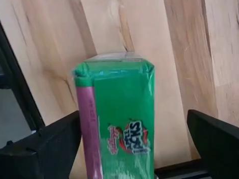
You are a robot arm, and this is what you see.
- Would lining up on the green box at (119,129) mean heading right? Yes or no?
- no
